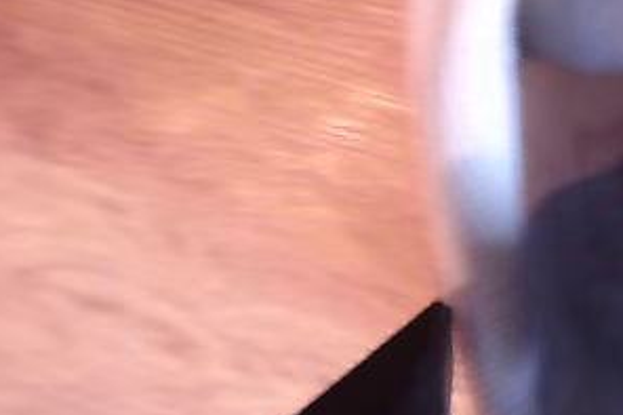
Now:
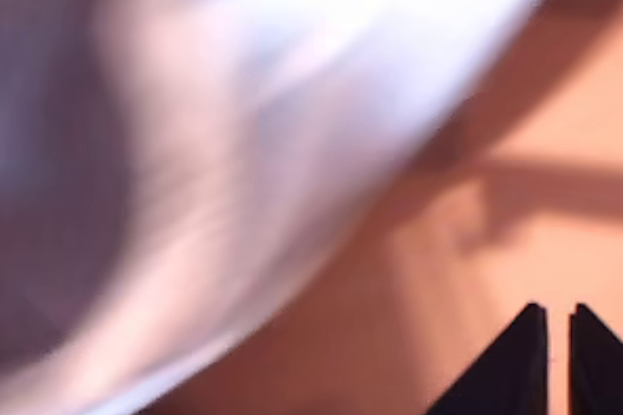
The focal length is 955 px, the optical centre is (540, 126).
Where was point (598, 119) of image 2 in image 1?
out of view
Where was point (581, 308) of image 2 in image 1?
on the gripper
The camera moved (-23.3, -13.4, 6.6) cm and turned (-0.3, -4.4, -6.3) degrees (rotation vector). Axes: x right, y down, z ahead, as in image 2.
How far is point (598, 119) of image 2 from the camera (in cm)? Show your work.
Same point in image 1: out of view, so can't triangulate
Depth by eye ≈ 17.4 cm
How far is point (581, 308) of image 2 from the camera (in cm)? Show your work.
Same point in image 1: it moves with the camera, so can't triangulate
Depth by eye ≈ 12.7 cm
